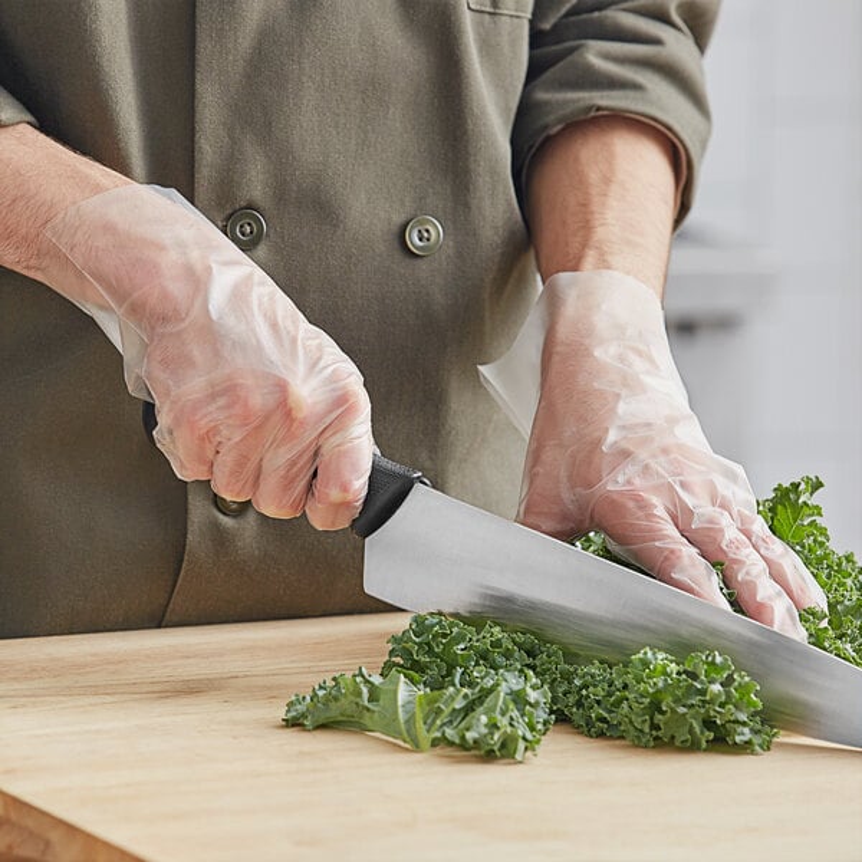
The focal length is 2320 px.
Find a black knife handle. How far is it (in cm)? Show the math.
Position in the image: (385, 493)
Edges: (358, 535), (402, 464)
Size in the image = sqrt((402 - 358)^2 + (535 - 464)^2) = 84 px
Actual size: about 3.8 cm
Distance = focal length * actual size / size in the image = 2320 * 3.8 / 84 = 105.0 cm
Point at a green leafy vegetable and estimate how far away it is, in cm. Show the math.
Position in the image: (530, 691)
Edges: (298, 696), (759, 704)
Size in the image = sqrt((759 - 298)^2 + (704 - 696)^2) = 461 px
Actual size: about 19.2 cm
Distance = focal length * actual size / size in the image = 2320 * 19.2 / 461 = 96.6 cm
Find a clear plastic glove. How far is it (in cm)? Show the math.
Position in the image: (645, 456)
Edges: (545, 289), (803, 640)
Size in the image = sqrt((803 - 545)^2 + (640 - 289)^2) = 436 px
Actual size: about 21.0 cm
Distance = focal length * actual size / size in the image = 2320 * 21.0 / 436 = 111.7 cm
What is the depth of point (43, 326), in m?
1.157
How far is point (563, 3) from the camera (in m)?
1.290
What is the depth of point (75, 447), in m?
1.158
